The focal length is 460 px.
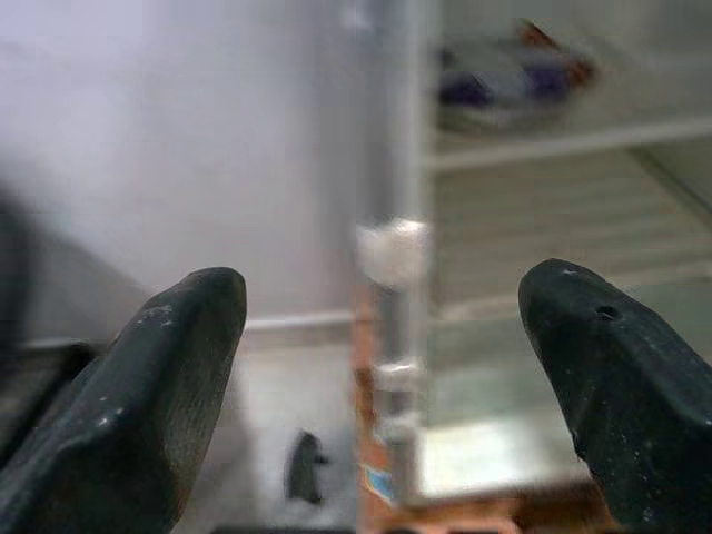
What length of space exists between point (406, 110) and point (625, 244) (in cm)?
34.8

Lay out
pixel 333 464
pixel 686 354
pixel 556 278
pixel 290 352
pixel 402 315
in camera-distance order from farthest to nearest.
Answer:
pixel 290 352 > pixel 333 464 > pixel 402 315 > pixel 556 278 > pixel 686 354

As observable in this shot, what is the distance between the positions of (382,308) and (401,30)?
0.533 feet

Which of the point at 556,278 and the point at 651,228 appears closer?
the point at 556,278

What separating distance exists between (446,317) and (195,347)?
13.86 inches

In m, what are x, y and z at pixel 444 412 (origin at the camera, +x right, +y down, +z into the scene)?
(0.105, 0.171, 0.542)

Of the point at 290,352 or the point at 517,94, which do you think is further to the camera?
the point at 290,352

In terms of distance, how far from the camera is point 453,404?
532mm

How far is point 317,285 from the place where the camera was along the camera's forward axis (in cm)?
86.2

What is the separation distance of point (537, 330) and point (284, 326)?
84.5 cm

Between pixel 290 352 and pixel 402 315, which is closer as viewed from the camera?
pixel 402 315

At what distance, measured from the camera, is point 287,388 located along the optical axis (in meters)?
0.89

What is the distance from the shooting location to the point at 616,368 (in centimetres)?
6.7

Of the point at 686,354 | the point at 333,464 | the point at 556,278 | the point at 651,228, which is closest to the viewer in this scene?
the point at 686,354

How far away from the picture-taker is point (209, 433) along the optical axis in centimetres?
8.3

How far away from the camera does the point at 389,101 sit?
19.5cm

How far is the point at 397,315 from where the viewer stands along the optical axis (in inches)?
11.41

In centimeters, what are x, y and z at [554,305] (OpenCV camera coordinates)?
(3.7, 0.7, 8.4)

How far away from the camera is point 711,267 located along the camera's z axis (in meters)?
0.42

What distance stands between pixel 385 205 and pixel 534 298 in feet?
0.47

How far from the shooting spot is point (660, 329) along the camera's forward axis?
67mm

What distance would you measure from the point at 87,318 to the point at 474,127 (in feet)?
2.83

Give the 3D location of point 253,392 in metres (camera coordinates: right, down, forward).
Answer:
(-0.206, 0.241, 0.891)
